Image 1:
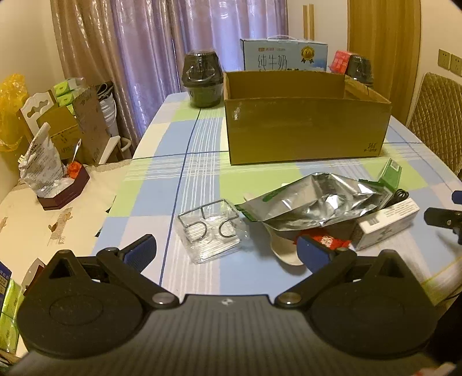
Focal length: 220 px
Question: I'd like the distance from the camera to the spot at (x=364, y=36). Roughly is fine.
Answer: 61 centimetres

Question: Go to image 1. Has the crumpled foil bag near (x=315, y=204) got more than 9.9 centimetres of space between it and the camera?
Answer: yes

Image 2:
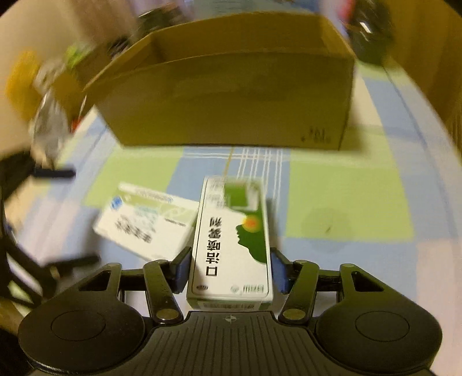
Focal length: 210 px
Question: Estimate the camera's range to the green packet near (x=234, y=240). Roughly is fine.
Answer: 13 centimetres

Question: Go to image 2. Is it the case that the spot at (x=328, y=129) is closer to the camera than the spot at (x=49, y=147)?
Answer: yes

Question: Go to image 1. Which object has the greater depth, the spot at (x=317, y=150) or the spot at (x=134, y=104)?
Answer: the spot at (x=134, y=104)

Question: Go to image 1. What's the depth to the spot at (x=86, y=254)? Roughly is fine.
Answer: 56 centimetres

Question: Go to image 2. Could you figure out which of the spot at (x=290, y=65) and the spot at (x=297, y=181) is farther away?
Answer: the spot at (x=297, y=181)

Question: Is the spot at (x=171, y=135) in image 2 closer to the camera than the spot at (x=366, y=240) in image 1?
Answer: no

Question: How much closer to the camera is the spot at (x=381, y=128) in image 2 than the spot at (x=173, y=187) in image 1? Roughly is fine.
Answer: 12 centimetres

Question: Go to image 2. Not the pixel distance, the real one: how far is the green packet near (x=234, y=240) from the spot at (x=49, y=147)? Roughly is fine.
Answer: 122 centimetres

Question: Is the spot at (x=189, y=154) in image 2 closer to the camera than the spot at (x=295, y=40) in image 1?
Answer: yes

